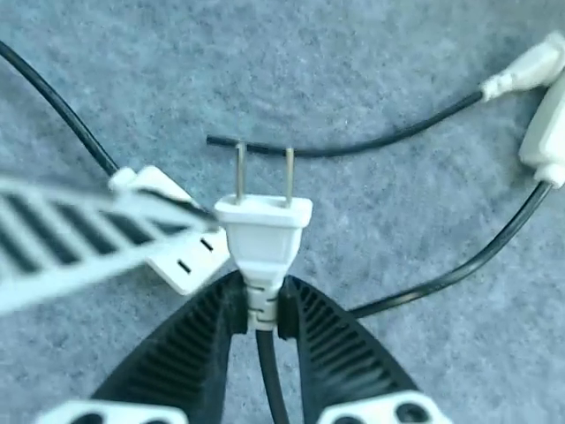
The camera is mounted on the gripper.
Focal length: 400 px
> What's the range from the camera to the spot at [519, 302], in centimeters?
Depth: 17.6 centimeters.
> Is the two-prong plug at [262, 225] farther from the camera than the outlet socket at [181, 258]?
no
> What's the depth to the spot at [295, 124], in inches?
It's about 7.1 inches away.
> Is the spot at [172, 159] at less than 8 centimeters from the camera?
no
